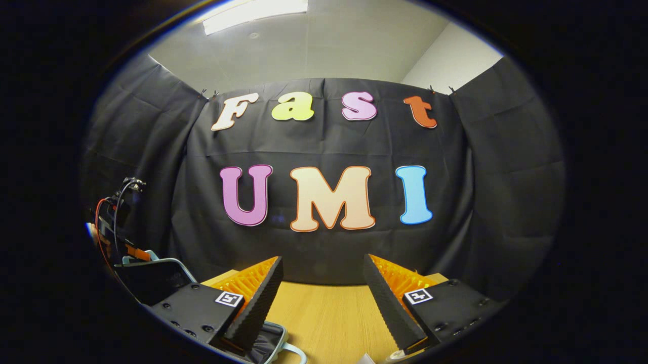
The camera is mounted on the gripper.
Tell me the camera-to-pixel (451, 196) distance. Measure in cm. Roughly 67.0 centimetres.
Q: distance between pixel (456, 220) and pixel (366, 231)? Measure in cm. Roughly 54.5 centimetres.
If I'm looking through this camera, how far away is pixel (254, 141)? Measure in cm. Roughly 75.9 centimetres.
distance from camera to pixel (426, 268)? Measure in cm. Roughly 63.2 centimetres.
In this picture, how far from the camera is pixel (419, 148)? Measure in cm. Roughly 73.5 centimetres.
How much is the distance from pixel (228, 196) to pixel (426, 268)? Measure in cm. Roughly 111.5 centimetres.
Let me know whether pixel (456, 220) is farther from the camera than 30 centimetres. Yes.
